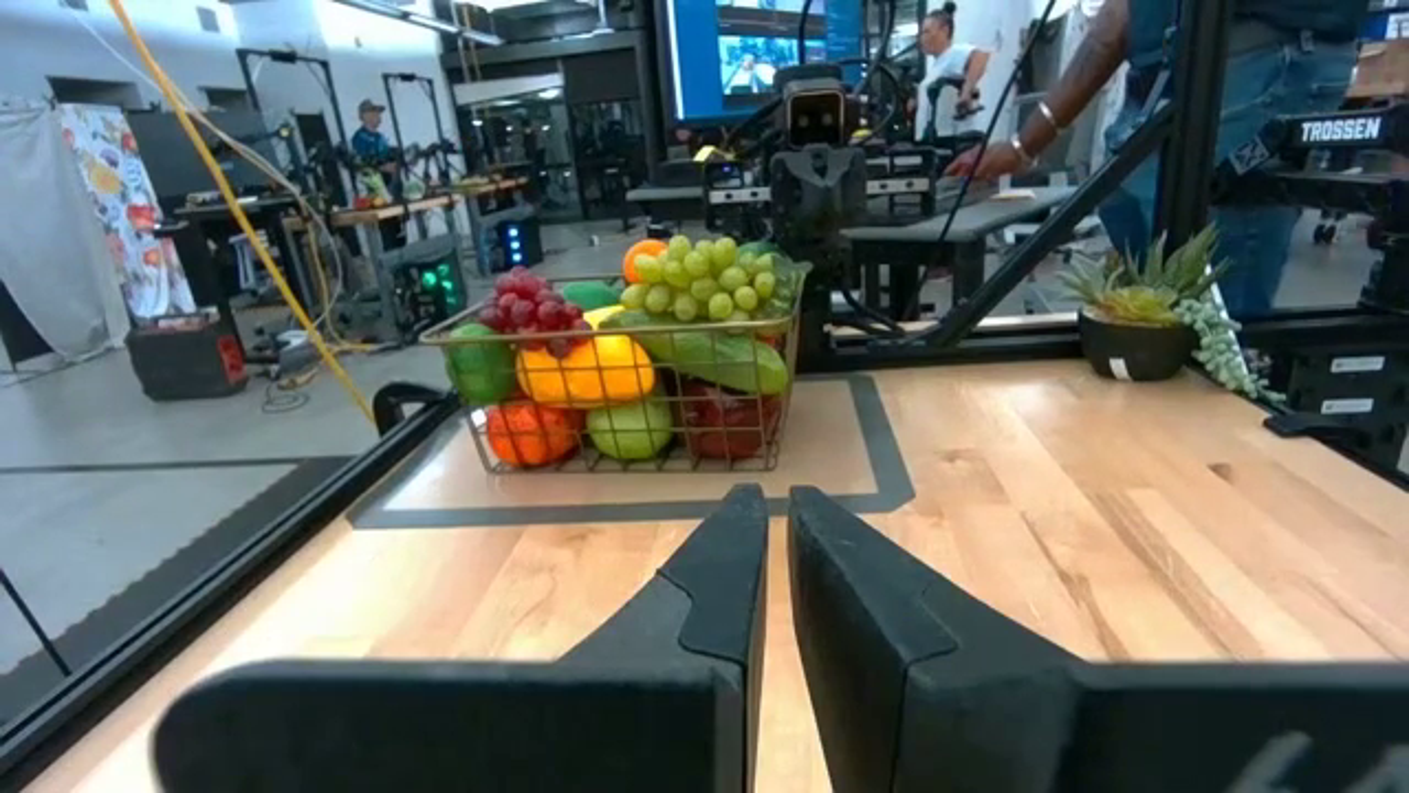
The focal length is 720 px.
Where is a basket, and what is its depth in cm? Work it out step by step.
Position in the image: (663, 397)
Edges: (457, 388), (792, 384)
Size in the image = √((792 − 457)² + (388 − 384)²) = 335 px
Physical size ≈ 25.6 cm
Depth = focal length × physical size ÷ size in the image = 720 × 25.6 ÷ 335 = 55.0 cm
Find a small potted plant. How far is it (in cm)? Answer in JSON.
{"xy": [1141, 296], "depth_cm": 63.2}
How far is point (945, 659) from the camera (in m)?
0.059
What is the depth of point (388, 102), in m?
4.967
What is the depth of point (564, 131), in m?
5.151
